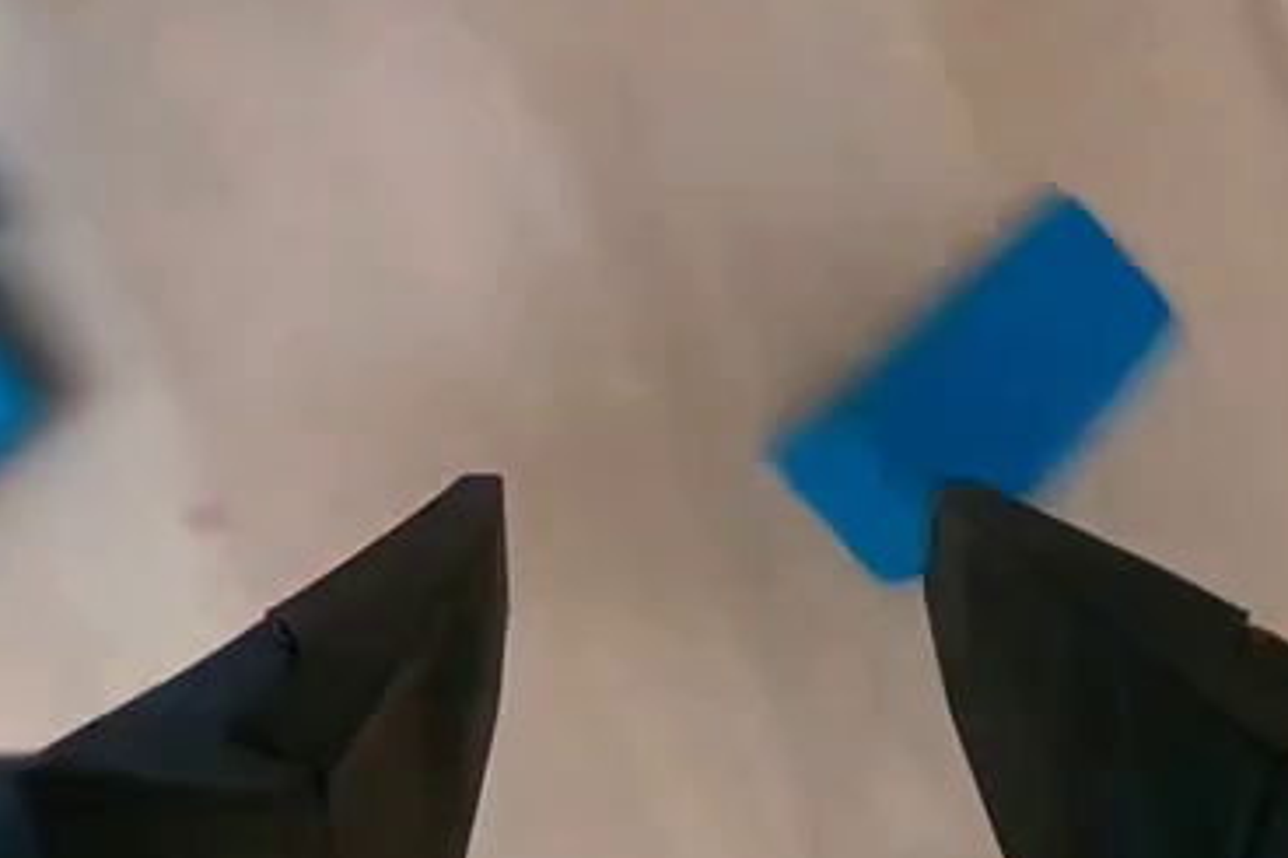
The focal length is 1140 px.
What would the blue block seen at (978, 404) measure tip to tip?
Somewhere around 63 mm.

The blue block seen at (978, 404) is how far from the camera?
I'd estimate 166 mm.

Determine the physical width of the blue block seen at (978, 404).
Approximately 29 mm.

